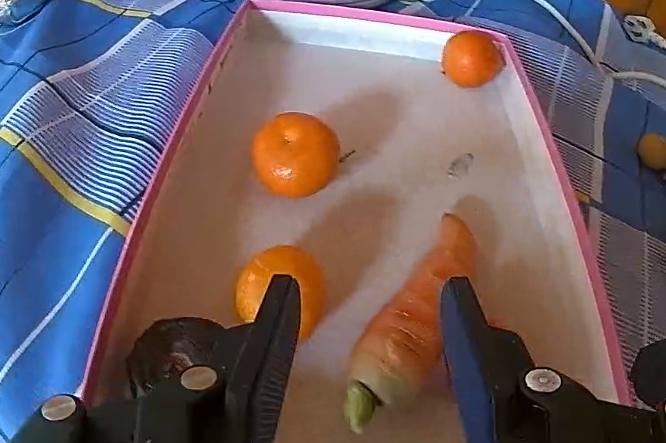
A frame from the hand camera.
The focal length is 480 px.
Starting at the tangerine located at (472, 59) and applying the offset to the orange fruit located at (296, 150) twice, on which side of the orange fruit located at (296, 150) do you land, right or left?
left

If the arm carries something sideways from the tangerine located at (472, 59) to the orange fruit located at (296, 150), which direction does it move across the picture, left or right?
left

